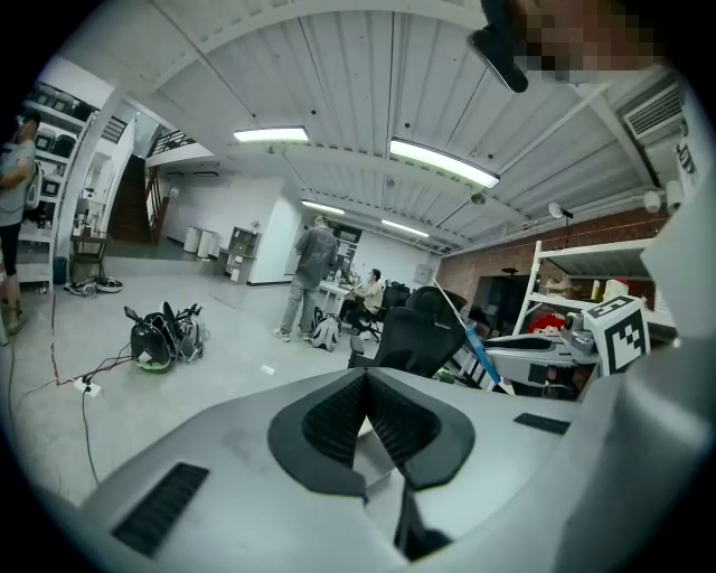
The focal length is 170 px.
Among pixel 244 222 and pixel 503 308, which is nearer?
pixel 503 308

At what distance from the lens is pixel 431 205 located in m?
3.126

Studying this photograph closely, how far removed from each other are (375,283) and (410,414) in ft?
9.485

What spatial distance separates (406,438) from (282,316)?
2922mm

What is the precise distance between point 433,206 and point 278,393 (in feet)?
12.477

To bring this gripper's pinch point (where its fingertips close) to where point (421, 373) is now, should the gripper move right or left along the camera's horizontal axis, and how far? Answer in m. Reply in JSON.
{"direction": "right", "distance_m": 0.337}

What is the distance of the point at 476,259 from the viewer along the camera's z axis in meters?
3.426

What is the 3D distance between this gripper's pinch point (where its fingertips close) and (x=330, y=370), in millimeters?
1828

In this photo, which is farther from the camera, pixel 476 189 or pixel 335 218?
pixel 335 218

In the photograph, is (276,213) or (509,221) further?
(276,213)

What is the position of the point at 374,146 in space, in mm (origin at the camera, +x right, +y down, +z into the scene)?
(180, -1967, 1967)

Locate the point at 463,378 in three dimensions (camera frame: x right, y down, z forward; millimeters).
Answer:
(1599, 1448, 2217)

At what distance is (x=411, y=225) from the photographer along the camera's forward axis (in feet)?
13.536

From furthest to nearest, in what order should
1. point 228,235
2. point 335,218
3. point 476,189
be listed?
point 335,218 > point 228,235 > point 476,189

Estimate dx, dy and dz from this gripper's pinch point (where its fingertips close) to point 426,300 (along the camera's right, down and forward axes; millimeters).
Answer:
(308, 15, 675)

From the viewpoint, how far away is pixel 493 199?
6.762ft

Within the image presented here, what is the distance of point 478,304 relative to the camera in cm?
229.1

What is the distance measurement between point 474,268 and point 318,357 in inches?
142.87

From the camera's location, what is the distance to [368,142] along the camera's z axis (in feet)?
6.306

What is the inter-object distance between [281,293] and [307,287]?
7.452ft

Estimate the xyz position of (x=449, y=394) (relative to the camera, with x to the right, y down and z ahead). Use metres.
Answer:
(0.040, 0.049, 0.064)

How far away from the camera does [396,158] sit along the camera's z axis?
2096 millimetres

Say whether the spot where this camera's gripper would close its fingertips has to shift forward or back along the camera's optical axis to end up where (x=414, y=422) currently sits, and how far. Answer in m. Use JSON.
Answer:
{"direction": "back", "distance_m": 0.049}

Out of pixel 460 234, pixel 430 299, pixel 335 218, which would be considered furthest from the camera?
pixel 335 218

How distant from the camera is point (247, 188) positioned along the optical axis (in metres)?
3.349

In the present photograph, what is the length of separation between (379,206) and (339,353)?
3.587 meters

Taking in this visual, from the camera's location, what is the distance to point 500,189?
180.3cm
